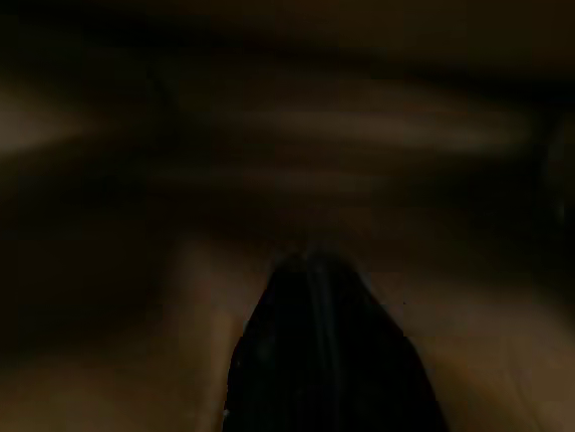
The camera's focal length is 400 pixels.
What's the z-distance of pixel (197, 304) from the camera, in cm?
9 cm, roughly.
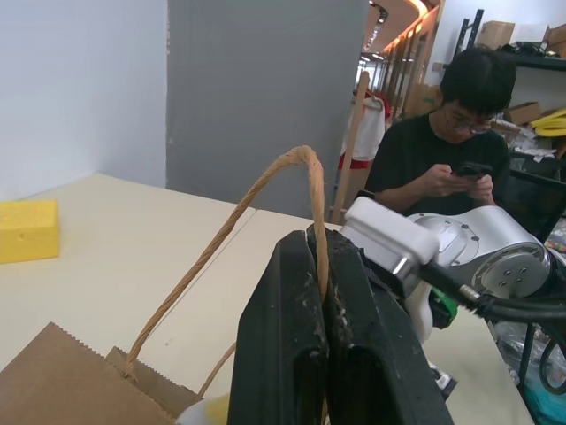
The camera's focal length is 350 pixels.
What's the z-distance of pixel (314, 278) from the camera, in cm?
7 cm, roughly.
